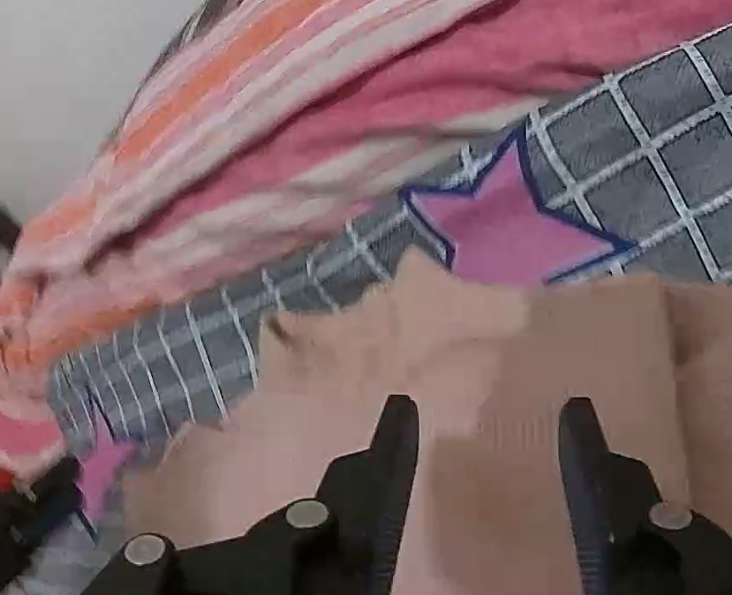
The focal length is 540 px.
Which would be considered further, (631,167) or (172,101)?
(172,101)

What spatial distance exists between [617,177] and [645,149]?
0.02 meters

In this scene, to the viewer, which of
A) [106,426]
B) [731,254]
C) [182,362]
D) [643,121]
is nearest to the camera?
[731,254]

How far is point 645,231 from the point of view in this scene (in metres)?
0.23

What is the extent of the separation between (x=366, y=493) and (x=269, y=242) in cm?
30.7

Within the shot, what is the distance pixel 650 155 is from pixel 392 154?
0.482 ft

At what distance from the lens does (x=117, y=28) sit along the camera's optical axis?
603 millimetres

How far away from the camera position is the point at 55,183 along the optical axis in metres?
0.90

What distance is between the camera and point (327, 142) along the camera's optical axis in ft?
1.07

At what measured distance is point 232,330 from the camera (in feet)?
1.28

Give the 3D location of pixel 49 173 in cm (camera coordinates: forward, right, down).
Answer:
(88.7, -61.0, -21.8)

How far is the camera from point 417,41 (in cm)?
27.4

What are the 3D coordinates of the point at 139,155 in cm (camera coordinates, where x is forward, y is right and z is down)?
(41.4, -19.1, -11.2)

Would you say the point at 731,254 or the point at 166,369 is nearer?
the point at 731,254

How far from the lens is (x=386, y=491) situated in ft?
0.29

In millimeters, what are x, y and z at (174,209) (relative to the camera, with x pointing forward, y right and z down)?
(414, -155, -67)

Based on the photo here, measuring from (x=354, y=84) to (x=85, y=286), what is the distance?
37.8cm

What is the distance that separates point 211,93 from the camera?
0.36 metres

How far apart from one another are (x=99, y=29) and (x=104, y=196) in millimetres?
345

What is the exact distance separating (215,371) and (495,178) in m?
0.26

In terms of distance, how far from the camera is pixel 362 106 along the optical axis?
307 mm

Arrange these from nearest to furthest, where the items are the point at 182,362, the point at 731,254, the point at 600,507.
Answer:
the point at 600,507 → the point at 731,254 → the point at 182,362

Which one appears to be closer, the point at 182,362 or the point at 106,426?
the point at 182,362
